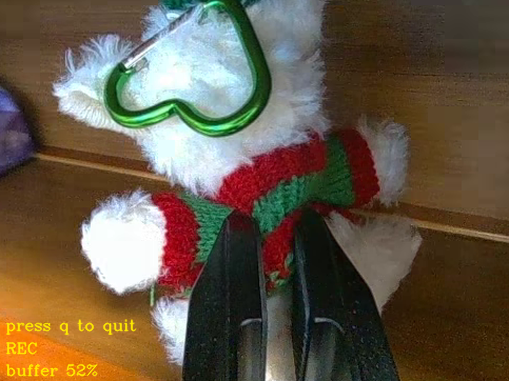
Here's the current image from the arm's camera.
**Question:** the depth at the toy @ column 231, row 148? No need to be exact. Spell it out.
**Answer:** Ten centimetres.

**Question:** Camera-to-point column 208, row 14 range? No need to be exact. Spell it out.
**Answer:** Ten centimetres.

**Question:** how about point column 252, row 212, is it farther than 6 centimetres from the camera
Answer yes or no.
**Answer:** Yes.

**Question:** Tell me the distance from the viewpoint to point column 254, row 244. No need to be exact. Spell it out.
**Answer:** Nine centimetres.

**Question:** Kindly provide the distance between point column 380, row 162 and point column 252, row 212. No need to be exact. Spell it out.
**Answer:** Five centimetres.

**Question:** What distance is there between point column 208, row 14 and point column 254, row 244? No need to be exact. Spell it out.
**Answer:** Six centimetres.

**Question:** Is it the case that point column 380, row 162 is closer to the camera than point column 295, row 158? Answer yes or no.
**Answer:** No.

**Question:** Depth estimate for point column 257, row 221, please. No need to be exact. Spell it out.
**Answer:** Ten centimetres.

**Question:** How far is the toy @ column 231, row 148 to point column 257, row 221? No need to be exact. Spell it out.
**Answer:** Two centimetres.

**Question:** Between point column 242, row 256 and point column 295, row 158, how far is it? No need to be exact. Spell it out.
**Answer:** Three centimetres.

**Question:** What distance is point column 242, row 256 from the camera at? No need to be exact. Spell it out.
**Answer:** Nine centimetres.

